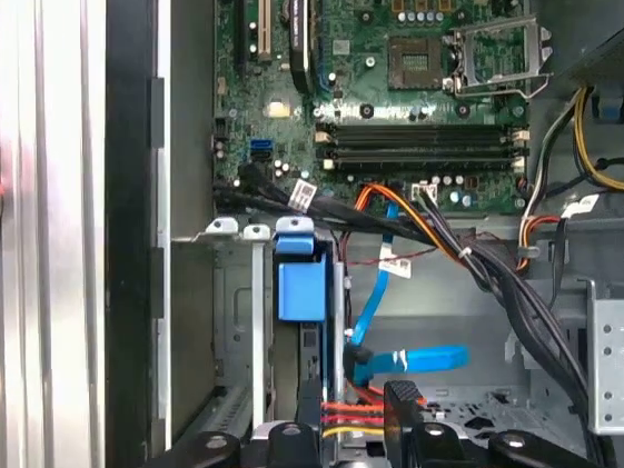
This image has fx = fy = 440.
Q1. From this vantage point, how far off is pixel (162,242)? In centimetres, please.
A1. The depth is 19.9 cm.

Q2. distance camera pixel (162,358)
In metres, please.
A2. Estimated at 0.198 m.

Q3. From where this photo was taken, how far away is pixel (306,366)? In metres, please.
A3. It's 0.208 m away.

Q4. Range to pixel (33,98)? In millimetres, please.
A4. Roughly 377 mm from the viewpoint.

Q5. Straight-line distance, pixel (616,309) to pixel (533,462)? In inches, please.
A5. They're about 5.0 in apart.

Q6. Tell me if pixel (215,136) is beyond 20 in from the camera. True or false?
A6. False.

